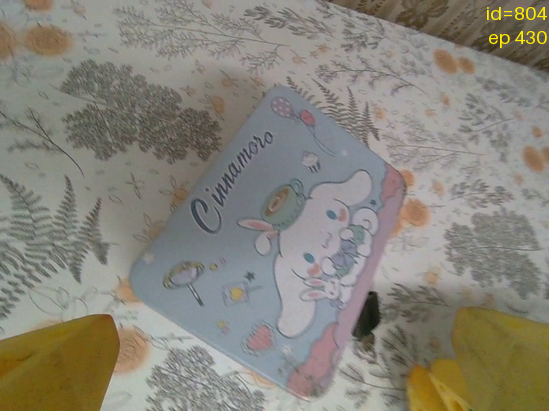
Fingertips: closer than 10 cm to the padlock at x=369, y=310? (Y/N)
N.

